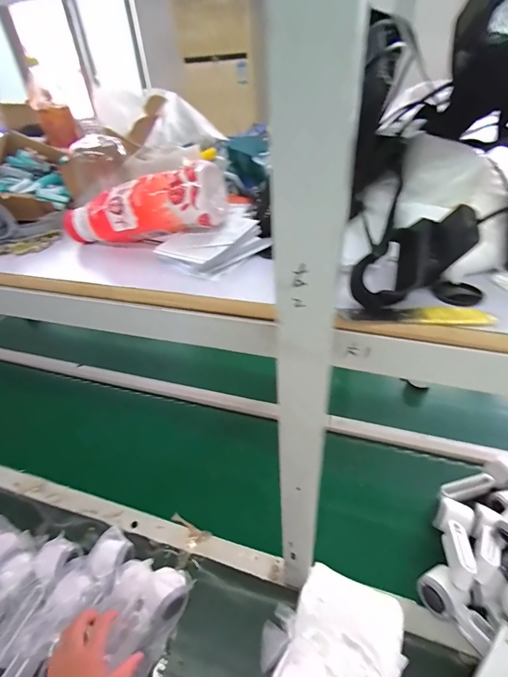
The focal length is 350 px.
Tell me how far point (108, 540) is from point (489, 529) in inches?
25.83

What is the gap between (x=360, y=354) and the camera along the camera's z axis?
29.1cm

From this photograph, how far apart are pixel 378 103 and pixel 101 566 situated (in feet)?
2.488

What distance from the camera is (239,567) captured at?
62.7cm

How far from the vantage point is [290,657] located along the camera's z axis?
0.483 meters

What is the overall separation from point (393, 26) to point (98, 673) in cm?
80.5

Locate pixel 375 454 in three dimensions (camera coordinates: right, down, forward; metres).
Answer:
(0.273, 0.259, 0.775)

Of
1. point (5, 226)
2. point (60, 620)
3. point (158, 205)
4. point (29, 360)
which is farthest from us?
point (29, 360)

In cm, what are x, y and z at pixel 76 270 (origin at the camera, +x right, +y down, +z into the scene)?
(-22.2, -8.5, 43.3)

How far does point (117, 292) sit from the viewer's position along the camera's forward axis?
336 millimetres

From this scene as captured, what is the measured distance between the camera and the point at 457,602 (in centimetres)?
52.7

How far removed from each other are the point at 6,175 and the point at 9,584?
0.664 meters

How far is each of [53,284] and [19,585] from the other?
549mm

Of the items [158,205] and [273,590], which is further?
[273,590]

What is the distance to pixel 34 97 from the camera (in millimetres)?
833

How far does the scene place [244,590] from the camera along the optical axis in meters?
0.587

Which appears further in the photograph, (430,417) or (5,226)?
(430,417)

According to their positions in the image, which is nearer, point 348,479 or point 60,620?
point 60,620

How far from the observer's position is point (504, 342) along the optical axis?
0.821ft

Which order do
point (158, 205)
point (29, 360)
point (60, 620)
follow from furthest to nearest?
point (29, 360) > point (60, 620) > point (158, 205)

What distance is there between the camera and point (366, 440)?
813mm

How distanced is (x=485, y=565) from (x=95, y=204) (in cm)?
73.4

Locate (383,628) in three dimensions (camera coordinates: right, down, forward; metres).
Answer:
(0.183, 0.410, 0.489)
